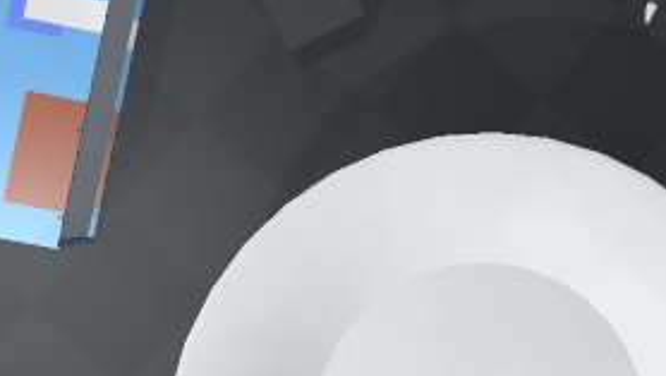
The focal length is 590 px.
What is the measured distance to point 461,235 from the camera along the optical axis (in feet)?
0.676

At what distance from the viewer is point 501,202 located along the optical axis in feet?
0.655

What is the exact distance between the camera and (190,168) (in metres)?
0.224

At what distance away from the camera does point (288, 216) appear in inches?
7.80

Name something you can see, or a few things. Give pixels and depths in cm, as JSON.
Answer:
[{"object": "plate", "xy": [523, 329], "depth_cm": 20.8}]

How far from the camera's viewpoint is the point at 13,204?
0.206 metres
